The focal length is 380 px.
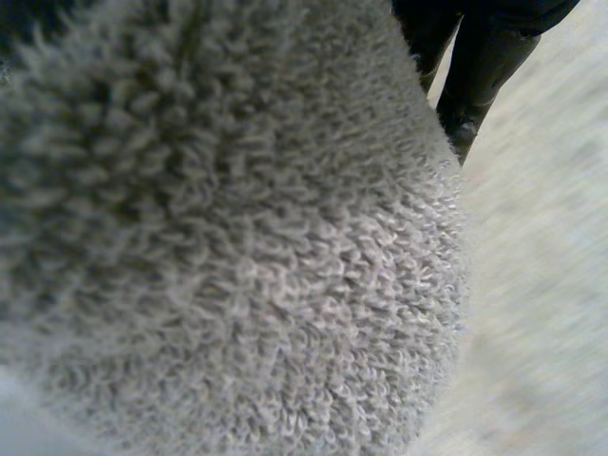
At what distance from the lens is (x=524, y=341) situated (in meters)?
0.447

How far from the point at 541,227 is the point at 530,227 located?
11 millimetres

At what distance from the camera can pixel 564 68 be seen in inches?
18.48

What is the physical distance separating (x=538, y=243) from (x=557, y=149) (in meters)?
0.120

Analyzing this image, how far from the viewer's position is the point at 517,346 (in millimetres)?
450

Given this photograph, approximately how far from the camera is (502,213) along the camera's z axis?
1.557 feet

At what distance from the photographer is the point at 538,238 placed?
1.484ft

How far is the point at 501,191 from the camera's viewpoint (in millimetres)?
479

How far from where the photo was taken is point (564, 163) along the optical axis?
45.2cm

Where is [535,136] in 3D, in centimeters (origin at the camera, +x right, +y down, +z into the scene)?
(29.8, -11.3, 47.2)

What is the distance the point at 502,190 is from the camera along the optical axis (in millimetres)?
480

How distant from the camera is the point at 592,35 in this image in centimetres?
46.3

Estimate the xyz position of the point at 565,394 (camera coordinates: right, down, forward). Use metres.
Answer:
(0.306, 0.196, 0.428)

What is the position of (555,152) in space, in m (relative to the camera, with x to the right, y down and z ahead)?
(0.315, -0.090, 0.459)

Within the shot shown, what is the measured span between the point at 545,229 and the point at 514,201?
0.048 m

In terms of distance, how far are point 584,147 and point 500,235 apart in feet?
0.462
